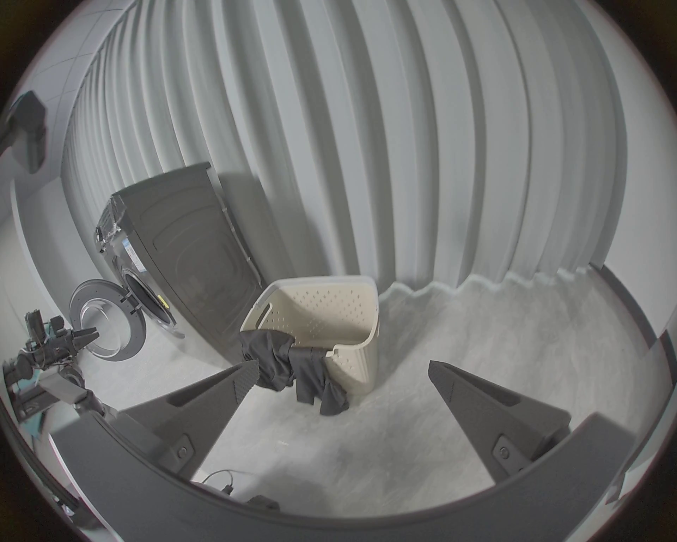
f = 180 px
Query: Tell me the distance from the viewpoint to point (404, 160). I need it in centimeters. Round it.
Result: Around 59 cm.
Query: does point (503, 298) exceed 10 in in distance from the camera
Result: Yes.
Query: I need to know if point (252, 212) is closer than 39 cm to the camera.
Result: No.
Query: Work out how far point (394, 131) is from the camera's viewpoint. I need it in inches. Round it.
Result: Roughly 22 in from the viewpoint.
